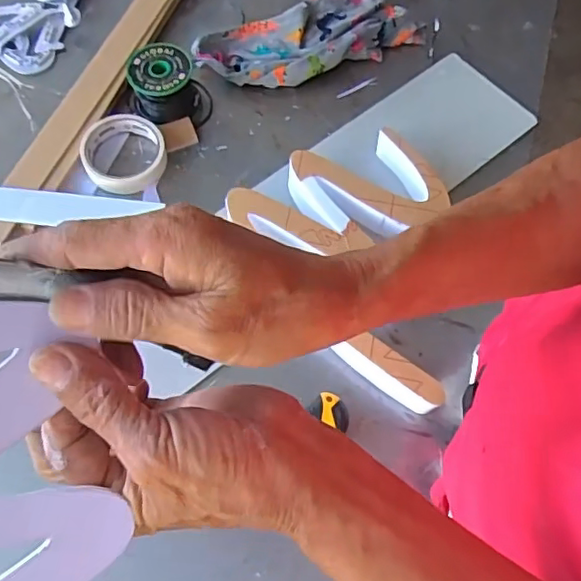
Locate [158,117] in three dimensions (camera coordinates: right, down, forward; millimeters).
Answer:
(-152, -199, 667)

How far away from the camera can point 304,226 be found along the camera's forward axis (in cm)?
57.7

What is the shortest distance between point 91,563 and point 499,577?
18.5 centimetres

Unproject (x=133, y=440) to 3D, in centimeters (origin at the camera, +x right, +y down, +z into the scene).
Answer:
(-6.3, 6.0, 23.6)

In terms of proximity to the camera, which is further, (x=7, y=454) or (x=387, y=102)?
(x=387, y=102)

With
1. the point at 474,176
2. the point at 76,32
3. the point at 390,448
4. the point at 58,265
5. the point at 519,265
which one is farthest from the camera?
the point at 76,32

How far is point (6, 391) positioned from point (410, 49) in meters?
0.661

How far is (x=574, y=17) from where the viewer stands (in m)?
1.805

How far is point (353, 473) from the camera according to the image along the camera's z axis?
0.268m

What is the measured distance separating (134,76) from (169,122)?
62mm

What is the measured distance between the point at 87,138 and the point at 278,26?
0.259 metres

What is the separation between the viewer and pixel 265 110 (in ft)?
2.263

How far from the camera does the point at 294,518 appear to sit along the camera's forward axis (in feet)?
0.828

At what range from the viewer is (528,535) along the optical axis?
33.6 cm

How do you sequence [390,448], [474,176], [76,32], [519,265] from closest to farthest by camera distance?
[519,265] → [390,448] → [474,176] → [76,32]

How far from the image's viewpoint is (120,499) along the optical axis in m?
0.258

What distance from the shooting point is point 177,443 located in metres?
0.238

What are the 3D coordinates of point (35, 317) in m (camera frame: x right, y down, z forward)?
(-0.107, 0.011, 0.247)

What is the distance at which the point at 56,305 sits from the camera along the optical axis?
23.5 cm

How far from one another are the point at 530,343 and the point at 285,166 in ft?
1.150

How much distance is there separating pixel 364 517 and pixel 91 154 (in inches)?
21.04

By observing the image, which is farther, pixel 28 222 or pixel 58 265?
pixel 28 222

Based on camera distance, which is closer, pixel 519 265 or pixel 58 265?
pixel 58 265
